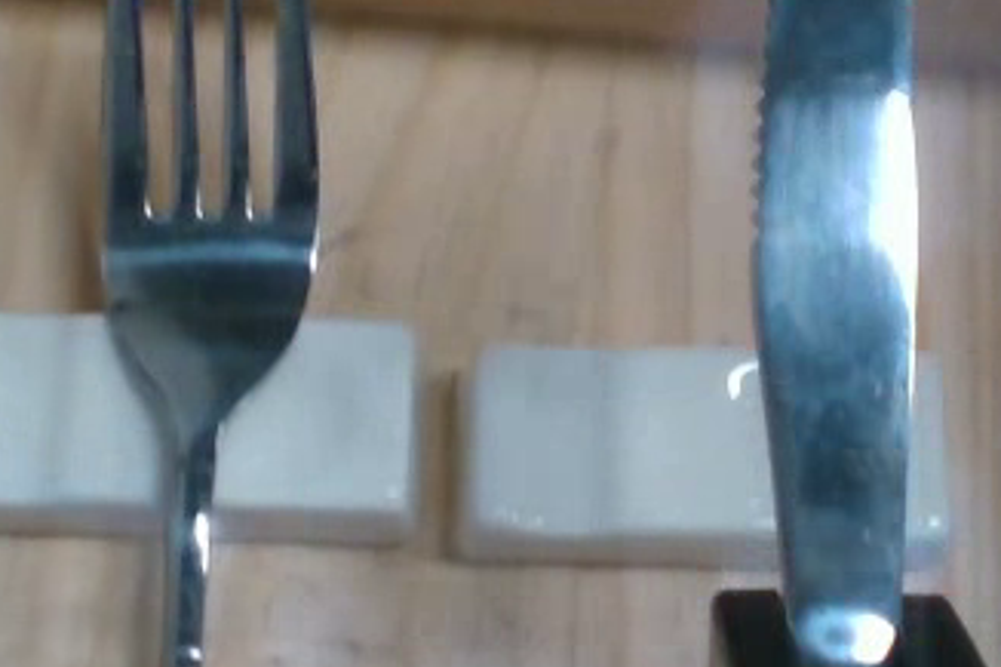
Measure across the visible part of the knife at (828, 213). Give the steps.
Real size ≈ 1.4 cm
Edges: (759, 213), (916, 213)
Size in the image = 916 − 759 = 157 px
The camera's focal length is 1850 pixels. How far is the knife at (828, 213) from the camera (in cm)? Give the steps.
Distance = focal length × real size / size in the image = 1850 × 1.4 / 157 = 16.5 cm
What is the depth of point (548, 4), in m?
0.315
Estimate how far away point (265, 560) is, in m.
0.286
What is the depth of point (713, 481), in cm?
27.9
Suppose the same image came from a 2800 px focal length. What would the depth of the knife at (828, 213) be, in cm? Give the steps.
Distance = focal length × real size / size in the image = 2800 × 1.4 / 157 = 25.0 cm
